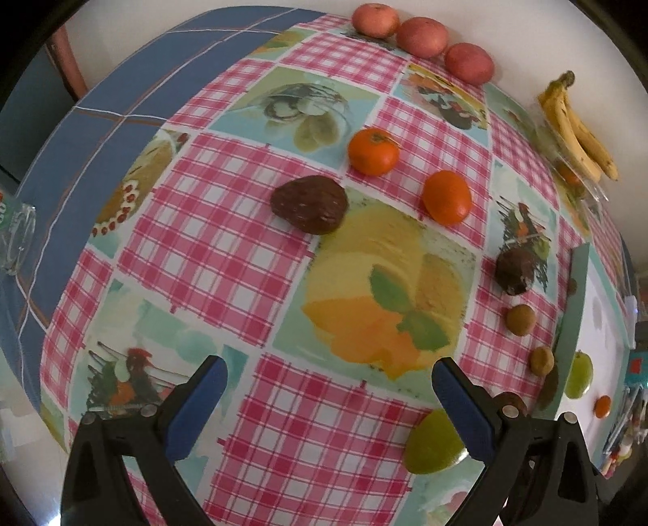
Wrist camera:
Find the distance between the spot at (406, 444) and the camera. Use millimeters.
It's roughly 124 mm from the lens.
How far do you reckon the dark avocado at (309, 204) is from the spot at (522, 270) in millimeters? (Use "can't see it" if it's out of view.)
Roughly 152 mm in a straight line.
